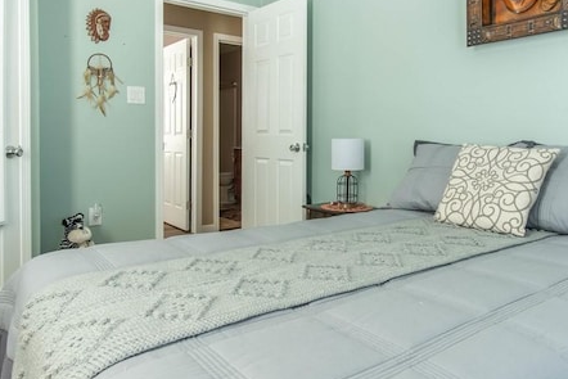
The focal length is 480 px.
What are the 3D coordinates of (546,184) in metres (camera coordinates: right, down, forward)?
(1.07, -0.02, 1.89)

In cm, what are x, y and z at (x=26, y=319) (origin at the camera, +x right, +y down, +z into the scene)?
(-59, 30, 114)

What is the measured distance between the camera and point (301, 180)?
11.6ft

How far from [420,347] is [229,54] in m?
7.13

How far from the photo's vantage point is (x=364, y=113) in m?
3.24

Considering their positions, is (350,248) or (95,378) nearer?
(95,378)

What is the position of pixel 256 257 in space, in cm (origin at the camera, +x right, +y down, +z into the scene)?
(-8, 21, 149)

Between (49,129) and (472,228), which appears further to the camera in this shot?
(49,129)

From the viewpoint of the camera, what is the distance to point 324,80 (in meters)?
3.57

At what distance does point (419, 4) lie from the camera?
2.80 metres

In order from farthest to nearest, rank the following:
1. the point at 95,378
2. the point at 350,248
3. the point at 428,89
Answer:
the point at 428,89 → the point at 350,248 → the point at 95,378

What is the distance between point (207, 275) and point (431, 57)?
6.81 ft

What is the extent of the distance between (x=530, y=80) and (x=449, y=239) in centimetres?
112

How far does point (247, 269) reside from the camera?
53.4 inches

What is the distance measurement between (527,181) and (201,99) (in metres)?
3.78

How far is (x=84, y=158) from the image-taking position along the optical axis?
11.3ft

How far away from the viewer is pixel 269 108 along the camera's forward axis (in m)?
3.81

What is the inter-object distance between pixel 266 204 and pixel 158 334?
2.98 metres

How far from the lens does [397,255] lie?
58.9 inches

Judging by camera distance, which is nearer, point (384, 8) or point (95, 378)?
point (95, 378)

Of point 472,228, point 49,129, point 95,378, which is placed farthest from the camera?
point 49,129

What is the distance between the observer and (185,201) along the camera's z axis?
201 inches

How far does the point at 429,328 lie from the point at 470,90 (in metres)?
1.96
